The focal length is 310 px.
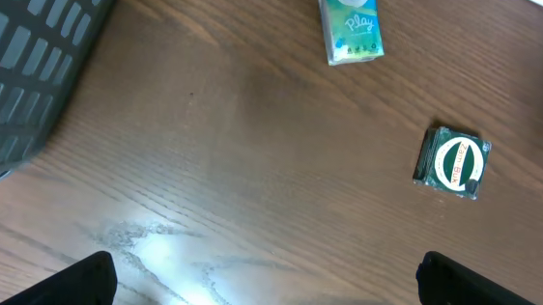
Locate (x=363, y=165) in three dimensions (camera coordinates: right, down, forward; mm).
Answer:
(99, 14, 340)

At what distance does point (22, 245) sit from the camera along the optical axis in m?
0.293

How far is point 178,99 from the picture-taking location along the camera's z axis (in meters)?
0.313

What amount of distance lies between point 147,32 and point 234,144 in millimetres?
140

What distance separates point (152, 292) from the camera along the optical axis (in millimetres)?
311

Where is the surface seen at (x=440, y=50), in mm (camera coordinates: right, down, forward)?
(186, -113, 351)

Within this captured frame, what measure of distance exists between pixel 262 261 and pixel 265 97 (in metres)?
0.170

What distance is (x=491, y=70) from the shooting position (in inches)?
14.18

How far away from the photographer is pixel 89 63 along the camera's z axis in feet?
0.989

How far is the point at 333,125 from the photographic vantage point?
33.5 cm

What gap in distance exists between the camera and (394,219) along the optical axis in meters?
0.345

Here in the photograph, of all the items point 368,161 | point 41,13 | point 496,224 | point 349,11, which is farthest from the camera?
point 496,224

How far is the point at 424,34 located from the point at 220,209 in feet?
0.955

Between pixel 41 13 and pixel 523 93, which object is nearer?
pixel 41 13

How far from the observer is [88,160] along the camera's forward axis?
11.87 inches

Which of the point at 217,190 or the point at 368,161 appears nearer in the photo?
the point at 217,190

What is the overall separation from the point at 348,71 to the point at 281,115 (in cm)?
8.6
